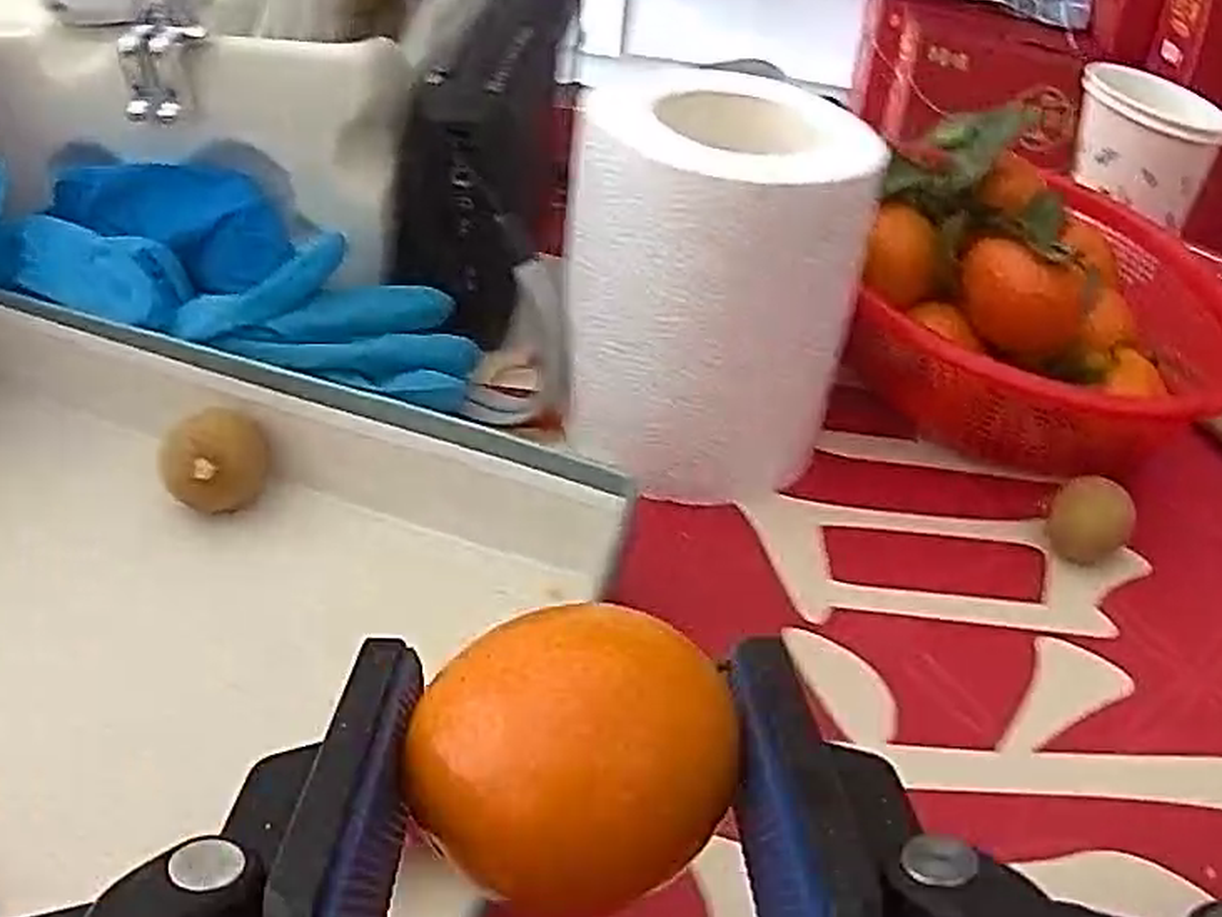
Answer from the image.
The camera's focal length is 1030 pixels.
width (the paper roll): 8 cm.
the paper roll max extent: 12 cm.
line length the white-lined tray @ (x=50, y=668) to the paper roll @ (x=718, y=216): 19 cm.
